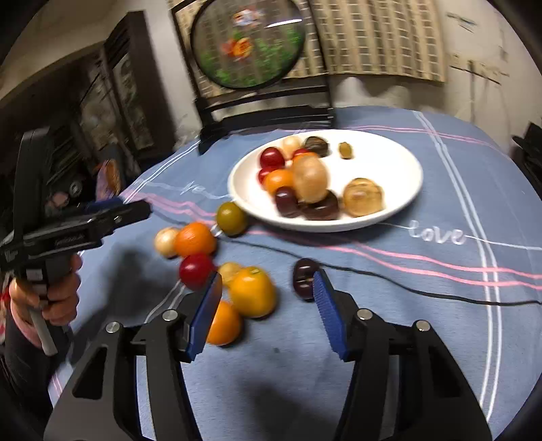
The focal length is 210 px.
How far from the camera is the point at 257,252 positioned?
21.1cm

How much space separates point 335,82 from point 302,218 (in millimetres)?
973

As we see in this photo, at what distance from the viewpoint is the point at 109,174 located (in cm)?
151.4

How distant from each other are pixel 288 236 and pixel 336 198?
6.3 centimetres

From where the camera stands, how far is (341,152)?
0.295 m

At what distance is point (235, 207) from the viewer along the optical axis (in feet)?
0.743

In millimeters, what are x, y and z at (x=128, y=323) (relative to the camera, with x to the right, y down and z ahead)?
(-153, 111, 169)

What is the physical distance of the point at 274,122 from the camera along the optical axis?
468 mm

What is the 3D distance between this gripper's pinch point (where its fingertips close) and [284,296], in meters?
0.047

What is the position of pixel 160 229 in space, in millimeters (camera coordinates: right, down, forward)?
(-165, 11, 287)

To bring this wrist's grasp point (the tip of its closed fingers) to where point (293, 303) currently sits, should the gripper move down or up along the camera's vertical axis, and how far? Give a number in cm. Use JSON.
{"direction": "down", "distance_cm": 3.0}

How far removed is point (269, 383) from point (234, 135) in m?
0.542

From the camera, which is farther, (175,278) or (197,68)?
(197,68)

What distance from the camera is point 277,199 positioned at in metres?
0.215

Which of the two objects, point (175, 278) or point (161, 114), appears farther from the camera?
point (161, 114)

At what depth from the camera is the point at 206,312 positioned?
0.085 metres

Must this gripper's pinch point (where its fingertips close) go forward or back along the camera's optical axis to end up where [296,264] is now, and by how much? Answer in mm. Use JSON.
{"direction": "forward", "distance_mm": 31}

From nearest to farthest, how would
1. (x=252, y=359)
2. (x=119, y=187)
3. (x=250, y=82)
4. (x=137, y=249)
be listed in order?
(x=252, y=359) < (x=137, y=249) < (x=250, y=82) < (x=119, y=187)

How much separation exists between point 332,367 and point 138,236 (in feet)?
1.020

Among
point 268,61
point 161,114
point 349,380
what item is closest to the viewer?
point 349,380

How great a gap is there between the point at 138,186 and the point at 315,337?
0.488 m

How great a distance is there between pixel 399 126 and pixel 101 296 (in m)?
0.606

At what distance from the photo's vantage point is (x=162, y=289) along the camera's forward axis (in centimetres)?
20.0

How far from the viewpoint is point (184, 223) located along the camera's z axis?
275 mm

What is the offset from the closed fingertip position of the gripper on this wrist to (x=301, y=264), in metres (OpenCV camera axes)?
(0.025, -0.004, 0.027)

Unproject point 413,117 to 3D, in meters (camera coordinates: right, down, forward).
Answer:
(0.351, -0.251, 0.368)
